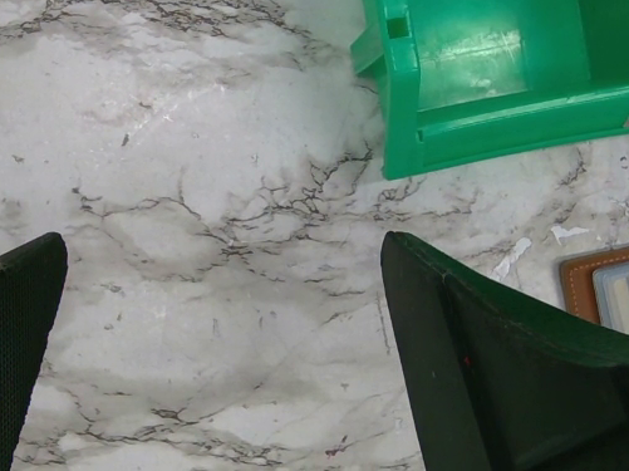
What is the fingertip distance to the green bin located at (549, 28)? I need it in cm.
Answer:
20.1
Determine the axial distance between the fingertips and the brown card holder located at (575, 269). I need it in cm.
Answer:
5.0
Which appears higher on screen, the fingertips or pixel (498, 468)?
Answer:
the fingertips
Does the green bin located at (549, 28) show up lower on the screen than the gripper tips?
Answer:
no
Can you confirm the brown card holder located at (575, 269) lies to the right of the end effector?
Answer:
yes
